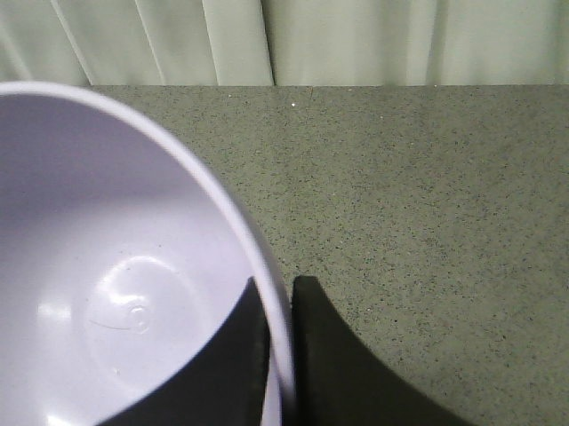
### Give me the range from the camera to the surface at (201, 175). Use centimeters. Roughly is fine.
Depth: 10 centimeters.

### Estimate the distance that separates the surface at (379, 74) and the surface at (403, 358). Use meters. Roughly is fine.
Approximately 0.45 meters.

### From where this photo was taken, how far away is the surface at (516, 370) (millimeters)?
About 384 millimeters.

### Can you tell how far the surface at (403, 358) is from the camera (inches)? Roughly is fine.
Looks like 16 inches.

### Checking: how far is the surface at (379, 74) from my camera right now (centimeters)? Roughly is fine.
Looks like 69 centimeters.

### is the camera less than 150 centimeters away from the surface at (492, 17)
Yes

